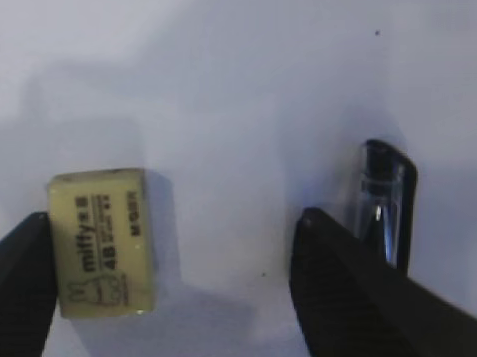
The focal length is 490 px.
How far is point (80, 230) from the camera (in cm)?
10.9
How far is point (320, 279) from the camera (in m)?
0.10
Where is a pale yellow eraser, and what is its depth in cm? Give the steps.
Position in the image: (98, 210)
Edges: (94, 171), (108, 315)
Size in pixels = sqrt((108 - 94)^2 + (315 - 171)^2) = 145 px
True size ≈ 3.3 cm
Distance = focal length * true size / size in pixels = 490 * 3.3 / 145 = 11.2 cm
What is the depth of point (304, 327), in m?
0.11
